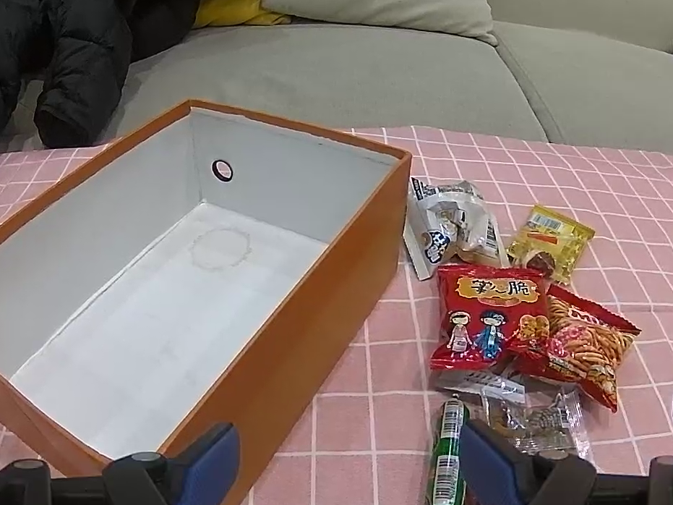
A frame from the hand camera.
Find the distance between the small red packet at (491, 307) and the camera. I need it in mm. ~389 mm
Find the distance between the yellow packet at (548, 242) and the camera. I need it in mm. ~447 mm
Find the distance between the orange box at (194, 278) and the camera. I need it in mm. ~450 mm
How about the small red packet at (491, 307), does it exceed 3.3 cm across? Yes
